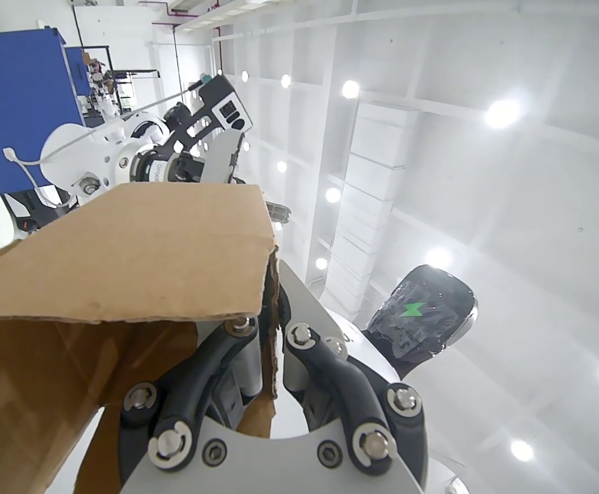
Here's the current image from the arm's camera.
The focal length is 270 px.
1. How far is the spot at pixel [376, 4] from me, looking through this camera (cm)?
441.7
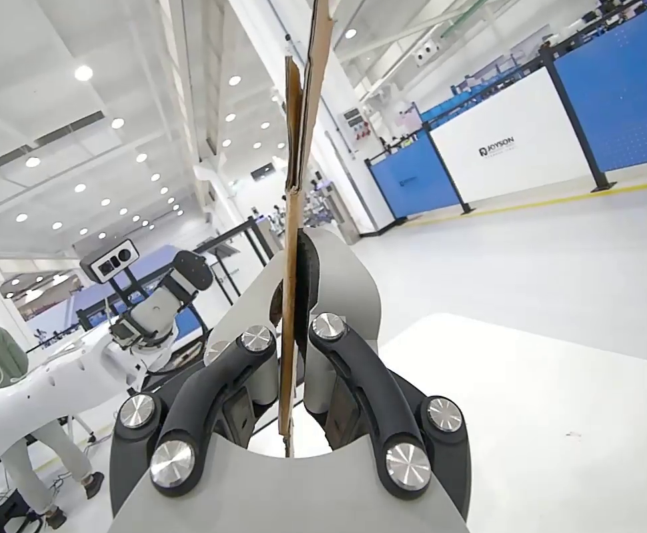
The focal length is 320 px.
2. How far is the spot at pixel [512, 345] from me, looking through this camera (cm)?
51.0
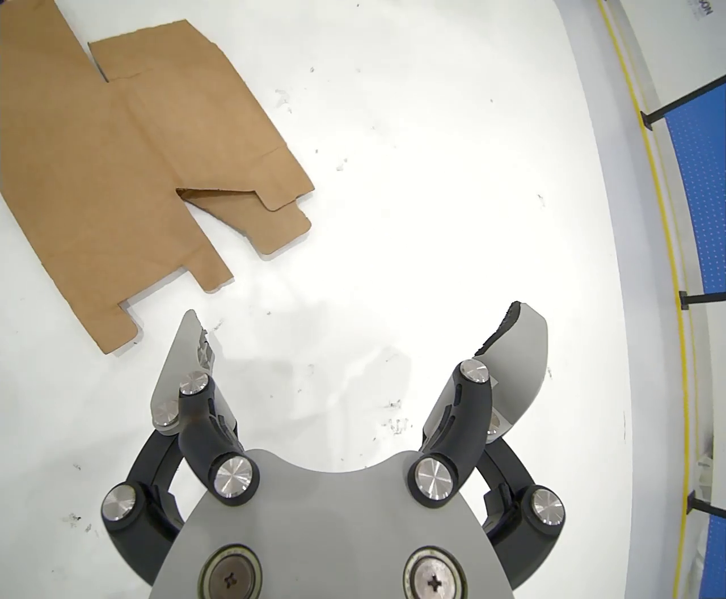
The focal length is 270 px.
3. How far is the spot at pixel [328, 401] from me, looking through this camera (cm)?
18.4
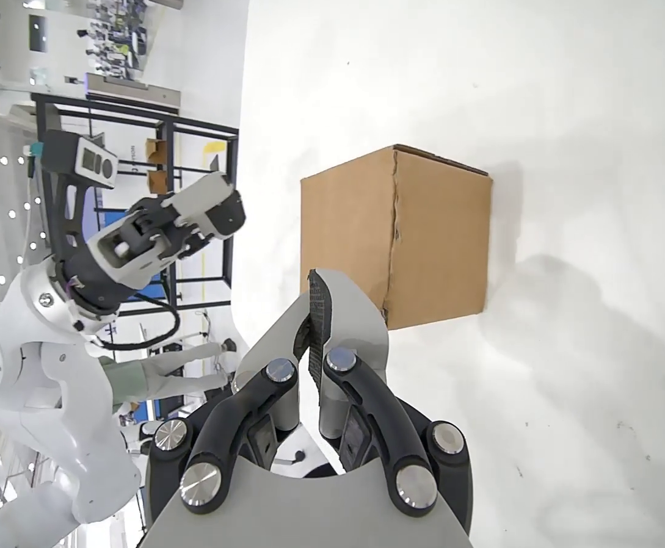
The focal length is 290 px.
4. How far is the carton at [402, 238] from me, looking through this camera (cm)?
13.6
